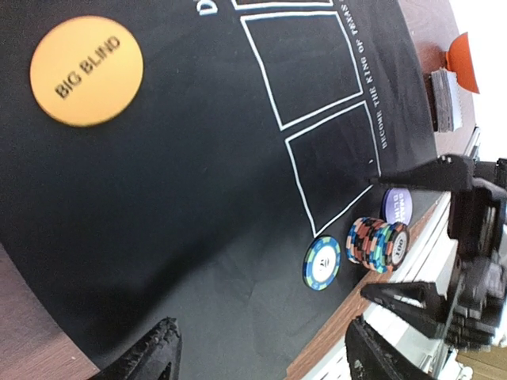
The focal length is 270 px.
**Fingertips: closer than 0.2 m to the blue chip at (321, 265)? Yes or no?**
yes

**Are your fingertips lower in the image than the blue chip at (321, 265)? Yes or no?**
yes

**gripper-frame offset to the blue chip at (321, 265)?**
right by 0.041 m; down by 0.034 m; forward by 0.084 m

